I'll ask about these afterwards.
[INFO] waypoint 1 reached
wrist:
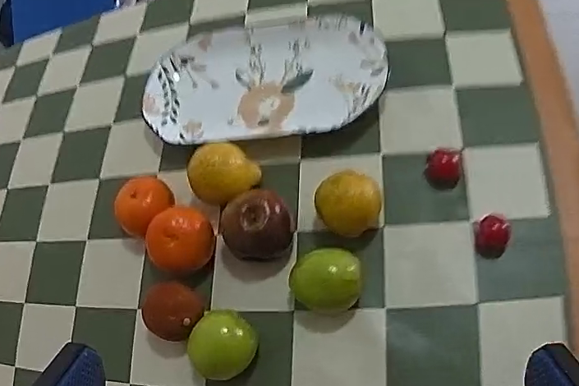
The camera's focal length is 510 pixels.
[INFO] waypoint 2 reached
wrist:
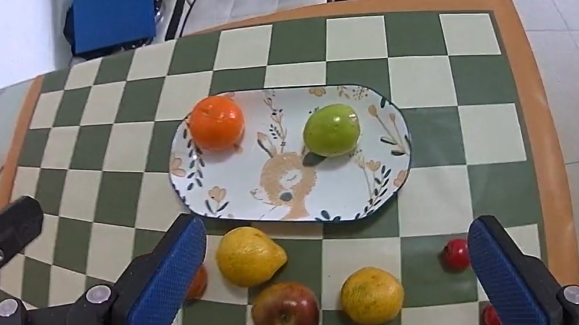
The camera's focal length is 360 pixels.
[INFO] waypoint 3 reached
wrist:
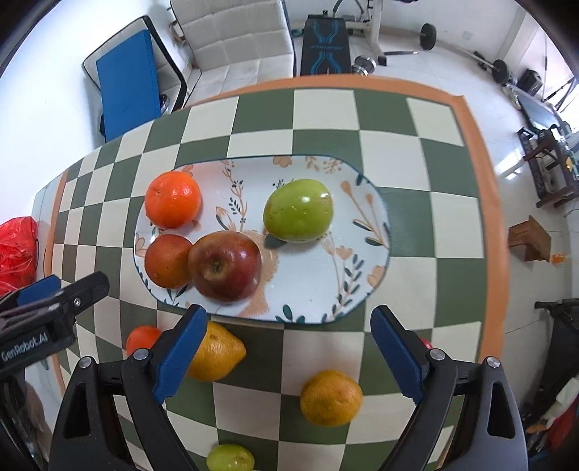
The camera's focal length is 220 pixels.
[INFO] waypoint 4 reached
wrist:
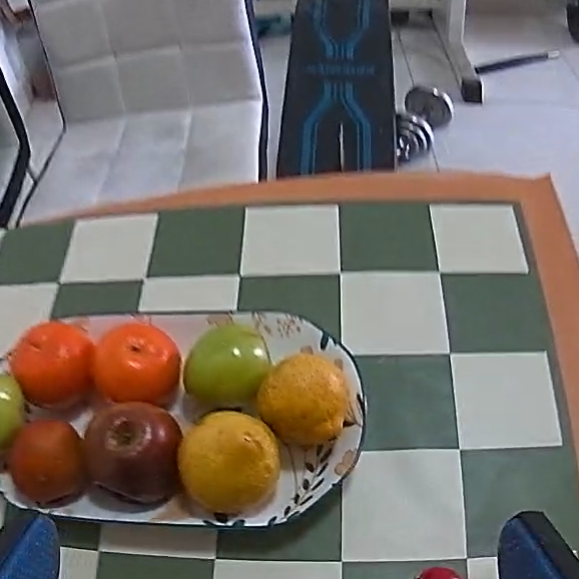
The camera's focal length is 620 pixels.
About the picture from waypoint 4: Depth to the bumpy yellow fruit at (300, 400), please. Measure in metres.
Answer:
0.368
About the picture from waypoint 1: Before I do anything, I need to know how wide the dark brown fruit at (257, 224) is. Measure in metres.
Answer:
0.070
